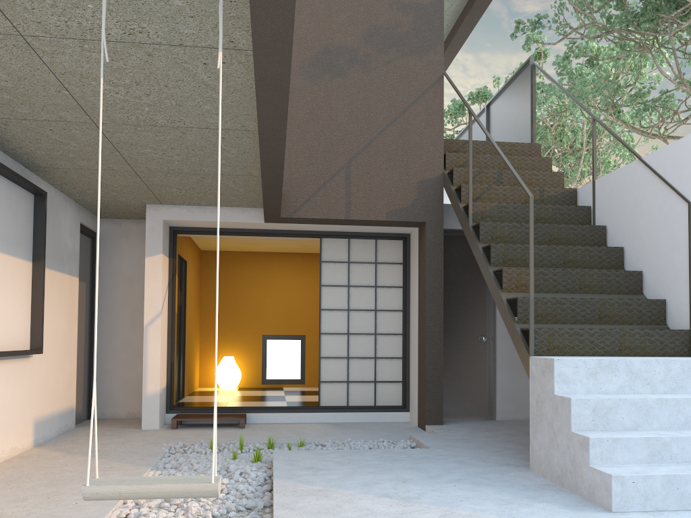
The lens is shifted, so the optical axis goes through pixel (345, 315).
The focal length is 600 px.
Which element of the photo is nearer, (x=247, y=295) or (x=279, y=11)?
(x=279, y=11)

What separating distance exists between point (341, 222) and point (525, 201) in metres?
1.74

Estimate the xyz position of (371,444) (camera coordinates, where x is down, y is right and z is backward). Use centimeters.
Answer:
(108, 22, -499)

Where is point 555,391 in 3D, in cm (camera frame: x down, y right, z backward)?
(45, 124, -352)

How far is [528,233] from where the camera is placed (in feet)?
16.2

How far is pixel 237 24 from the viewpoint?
244 cm

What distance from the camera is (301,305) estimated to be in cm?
912

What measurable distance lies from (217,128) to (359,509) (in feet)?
7.85

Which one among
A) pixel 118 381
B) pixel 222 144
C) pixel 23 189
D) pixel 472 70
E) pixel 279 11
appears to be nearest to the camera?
pixel 279 11

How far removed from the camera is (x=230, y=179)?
16.0 ft

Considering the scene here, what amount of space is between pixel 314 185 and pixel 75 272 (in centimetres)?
246

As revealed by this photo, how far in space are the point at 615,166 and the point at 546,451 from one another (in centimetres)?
1165

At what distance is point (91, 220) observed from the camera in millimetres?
6239

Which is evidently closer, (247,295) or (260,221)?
(260,221)

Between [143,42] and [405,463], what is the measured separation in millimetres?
2910

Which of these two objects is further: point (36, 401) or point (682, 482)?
point (36, 401)

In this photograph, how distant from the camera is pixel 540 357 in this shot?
371 cm

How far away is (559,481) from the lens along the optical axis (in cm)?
344

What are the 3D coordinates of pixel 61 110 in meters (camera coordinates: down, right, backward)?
(-1.17, -1.62, -3.40)

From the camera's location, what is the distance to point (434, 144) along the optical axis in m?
5.86

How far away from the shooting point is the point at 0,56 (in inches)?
108

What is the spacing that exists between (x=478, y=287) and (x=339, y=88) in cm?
246

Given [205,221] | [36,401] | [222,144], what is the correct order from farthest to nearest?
1. [205,221]
2. [36,401]
3. [222,144]
